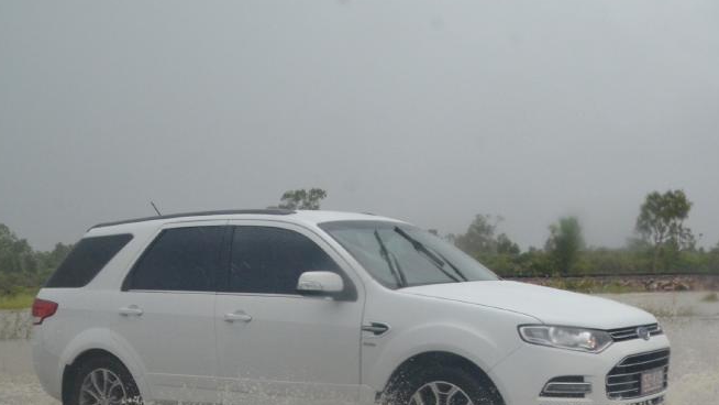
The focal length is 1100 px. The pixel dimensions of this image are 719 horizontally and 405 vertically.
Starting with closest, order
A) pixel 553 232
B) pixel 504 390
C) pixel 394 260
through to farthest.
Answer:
pixel 504 390 → pixel 394 260 → pixel 553 232

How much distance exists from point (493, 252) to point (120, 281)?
37.5ft

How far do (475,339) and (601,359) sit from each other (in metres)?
0.82

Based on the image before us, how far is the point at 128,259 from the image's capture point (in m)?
9.37

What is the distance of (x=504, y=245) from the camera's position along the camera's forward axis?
2040 centimetres

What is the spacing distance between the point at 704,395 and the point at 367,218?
3068 millimetres

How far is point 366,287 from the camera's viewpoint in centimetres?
773

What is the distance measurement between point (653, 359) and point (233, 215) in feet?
11.5

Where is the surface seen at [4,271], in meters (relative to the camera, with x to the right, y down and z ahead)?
(-11.38, 2.25, 36.84)

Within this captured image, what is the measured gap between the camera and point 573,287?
82.8ft

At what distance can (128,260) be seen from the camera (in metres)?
9.36

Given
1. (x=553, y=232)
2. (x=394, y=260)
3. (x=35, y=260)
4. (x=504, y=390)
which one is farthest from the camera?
(x=35, y=260)

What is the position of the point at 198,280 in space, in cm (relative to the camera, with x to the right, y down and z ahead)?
(-125, 61, 877)

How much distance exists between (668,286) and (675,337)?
1300 cm

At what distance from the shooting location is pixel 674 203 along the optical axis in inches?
1345

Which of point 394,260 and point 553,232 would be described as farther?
point 553,232

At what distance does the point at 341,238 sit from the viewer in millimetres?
8262

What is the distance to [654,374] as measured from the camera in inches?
289

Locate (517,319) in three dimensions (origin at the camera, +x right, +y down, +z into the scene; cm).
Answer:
(102, 76, 700)

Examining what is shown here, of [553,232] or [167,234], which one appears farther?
[553,232]

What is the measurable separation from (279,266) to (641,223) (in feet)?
88.1

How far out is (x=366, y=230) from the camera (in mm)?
8605

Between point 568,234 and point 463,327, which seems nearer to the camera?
point 463,327
